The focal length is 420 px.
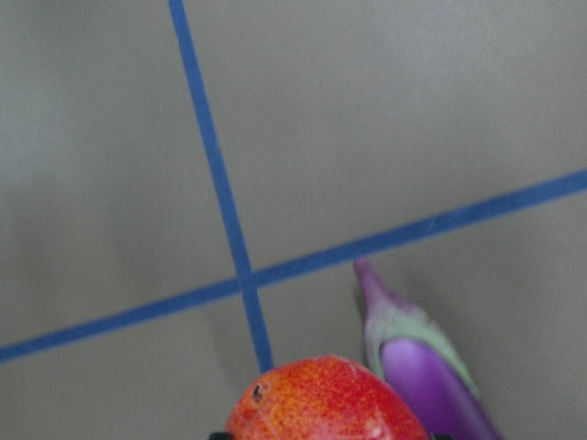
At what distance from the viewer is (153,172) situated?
10.87 inches

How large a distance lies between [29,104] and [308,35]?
21.0 cm

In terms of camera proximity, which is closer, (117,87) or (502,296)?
(502,296)

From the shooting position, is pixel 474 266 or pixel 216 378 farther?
pixel 216 378

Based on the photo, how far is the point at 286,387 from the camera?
0.462 ft

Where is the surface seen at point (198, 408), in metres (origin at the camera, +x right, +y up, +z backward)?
(-0.057, -0.114, -0.253)

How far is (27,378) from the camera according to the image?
0.941 ft

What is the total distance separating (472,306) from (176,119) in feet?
0.69

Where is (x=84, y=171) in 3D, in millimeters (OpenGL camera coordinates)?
(-143, 32, -290)

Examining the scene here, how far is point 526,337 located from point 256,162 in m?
0.17

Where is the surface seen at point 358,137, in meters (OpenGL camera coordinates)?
(0.037, 0.046, -0.243)

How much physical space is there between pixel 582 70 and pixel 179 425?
0.30m

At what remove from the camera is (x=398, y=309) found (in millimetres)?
198

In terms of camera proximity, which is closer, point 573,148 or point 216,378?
point 573,148

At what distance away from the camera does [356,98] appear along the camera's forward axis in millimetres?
246

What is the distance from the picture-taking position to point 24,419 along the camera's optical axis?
11.19 inches

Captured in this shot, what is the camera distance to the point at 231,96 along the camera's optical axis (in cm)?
26.7

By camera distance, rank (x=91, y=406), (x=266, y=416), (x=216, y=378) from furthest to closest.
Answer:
(x=91, y=406)
(x=216, y=378)
(x=266, y=416)

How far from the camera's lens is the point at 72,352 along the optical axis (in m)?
0.28

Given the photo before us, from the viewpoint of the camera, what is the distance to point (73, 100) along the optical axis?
0.979ft

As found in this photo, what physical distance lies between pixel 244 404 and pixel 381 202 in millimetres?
134

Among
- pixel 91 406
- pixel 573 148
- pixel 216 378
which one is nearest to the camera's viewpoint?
pixel 573 148

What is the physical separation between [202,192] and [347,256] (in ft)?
0.33
